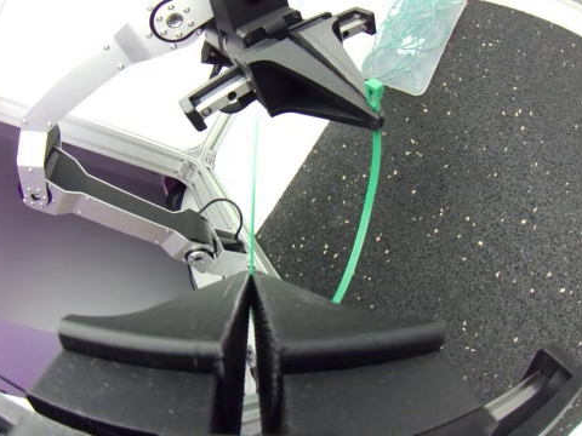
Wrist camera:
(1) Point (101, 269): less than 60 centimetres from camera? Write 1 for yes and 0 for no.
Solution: 0
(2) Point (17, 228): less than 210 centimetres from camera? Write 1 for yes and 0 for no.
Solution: 1
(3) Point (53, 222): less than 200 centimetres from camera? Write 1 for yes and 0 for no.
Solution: 1
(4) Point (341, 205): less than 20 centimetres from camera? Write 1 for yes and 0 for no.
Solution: 0
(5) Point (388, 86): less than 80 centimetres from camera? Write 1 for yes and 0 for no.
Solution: 1
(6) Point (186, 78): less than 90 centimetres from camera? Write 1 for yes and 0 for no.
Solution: 1
